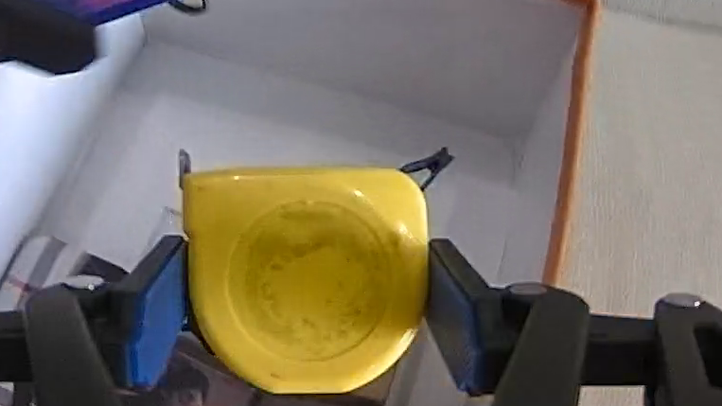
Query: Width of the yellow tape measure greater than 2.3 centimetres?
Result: Yes.
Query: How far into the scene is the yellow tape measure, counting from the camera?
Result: 12.2 centimetres.
